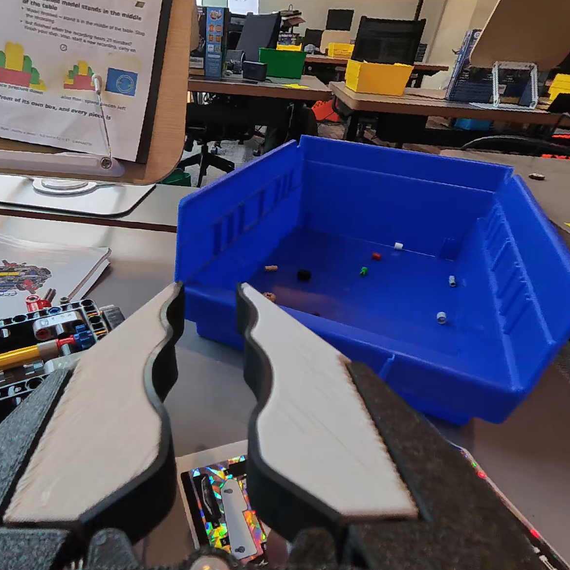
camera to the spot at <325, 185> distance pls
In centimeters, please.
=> Roughly 48.1 centimeters from the viewpoint.
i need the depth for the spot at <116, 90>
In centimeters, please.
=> 41.0 centimeters or so.
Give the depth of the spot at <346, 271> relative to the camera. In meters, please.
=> It's roughly 0.423 meters from the lens.
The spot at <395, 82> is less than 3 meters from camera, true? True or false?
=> True.
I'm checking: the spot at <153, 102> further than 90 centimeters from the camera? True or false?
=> False.
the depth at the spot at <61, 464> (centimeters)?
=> The spot at <61, 464> sits about 6.1 centimeters away.
